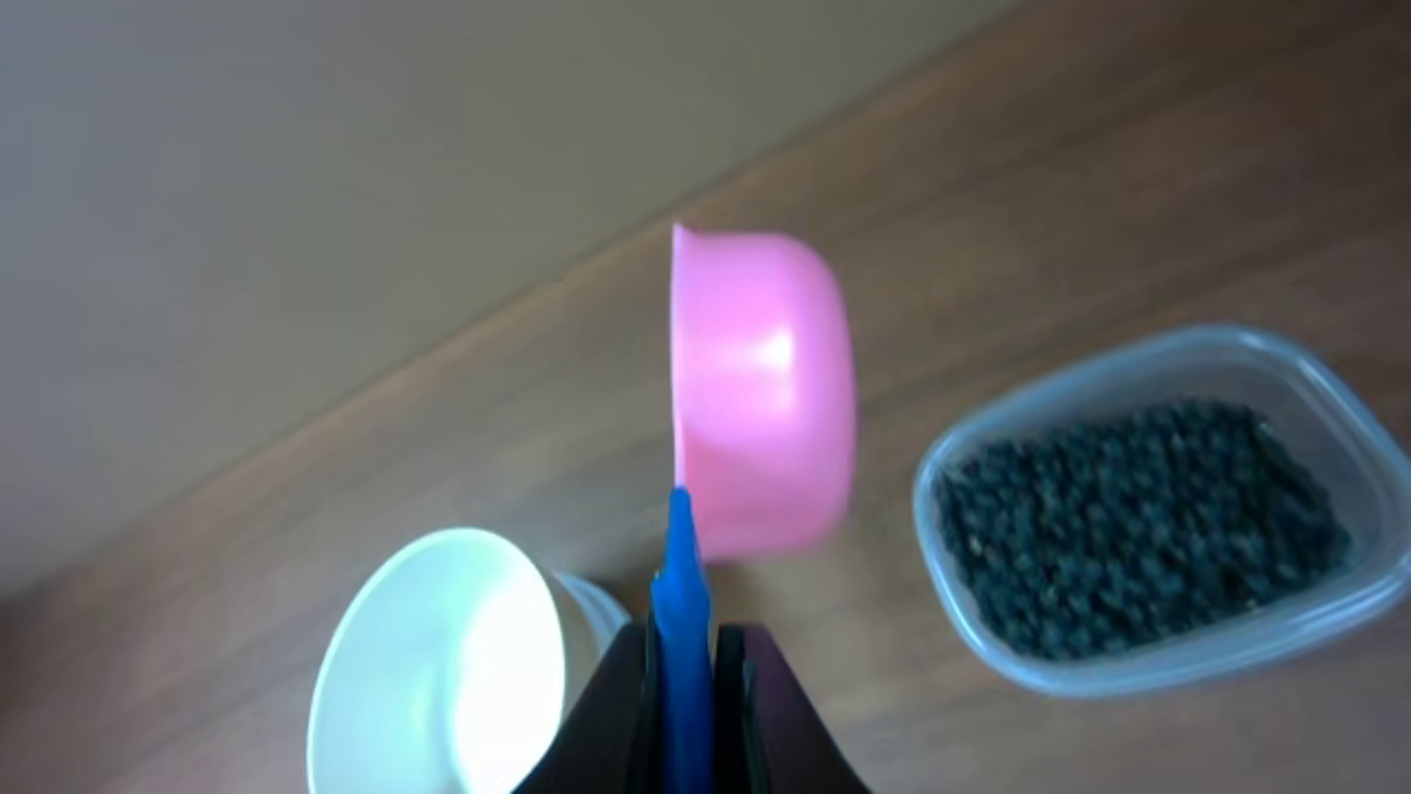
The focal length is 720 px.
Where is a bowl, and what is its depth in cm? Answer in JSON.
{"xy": [1222, 362], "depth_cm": 28.7}
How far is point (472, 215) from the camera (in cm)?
52.7
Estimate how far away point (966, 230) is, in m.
0.434
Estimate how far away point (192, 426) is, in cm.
65.0
